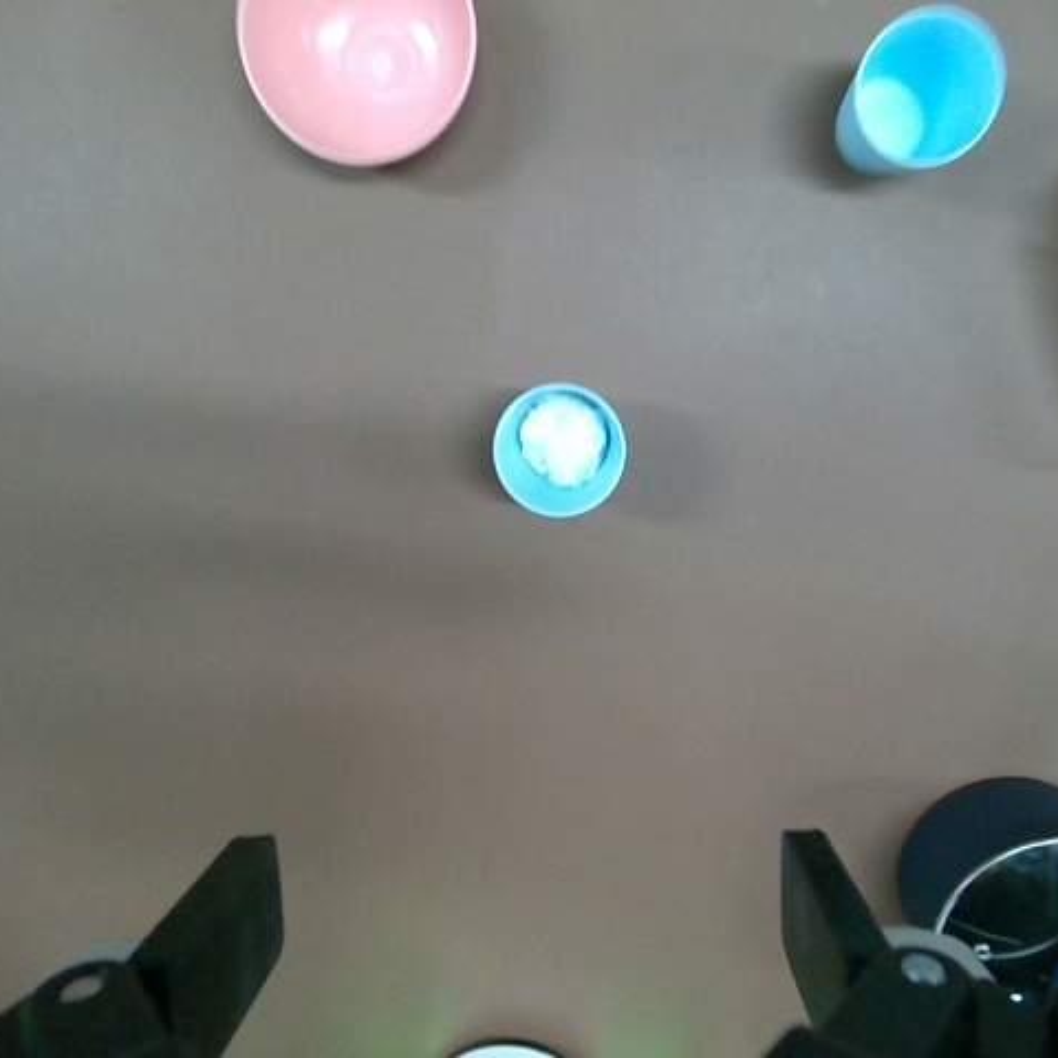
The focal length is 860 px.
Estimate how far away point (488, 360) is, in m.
0.57
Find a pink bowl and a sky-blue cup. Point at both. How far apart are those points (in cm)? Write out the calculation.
Pink bowl: at (360, 78), depth ≈ 52.3 cm
Sky-blue cup: at (924, 98), depth ≈ 50.9 cm
Difference in the image plane ≈ 34.4 cm
Depth difference = 52.3 - 50.9 = 1.4 cm
Distance = √(difference in the image plane² + depth difference²) = √(34.4² + 1.4²) = 34.4 cm
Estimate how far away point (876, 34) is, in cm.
51.6
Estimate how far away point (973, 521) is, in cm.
57.9
